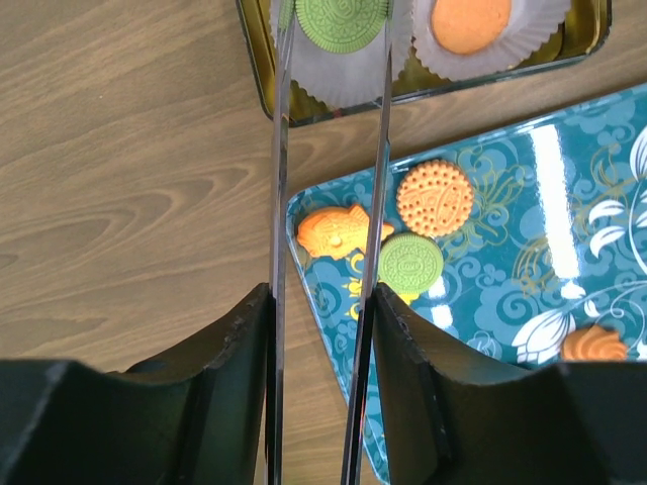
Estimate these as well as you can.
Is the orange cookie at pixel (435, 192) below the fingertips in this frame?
No.
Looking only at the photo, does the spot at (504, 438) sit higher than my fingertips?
No.
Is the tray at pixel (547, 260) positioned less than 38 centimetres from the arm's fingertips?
Yes.
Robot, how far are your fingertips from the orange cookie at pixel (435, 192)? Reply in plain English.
Distance is 13.2 centimetres.
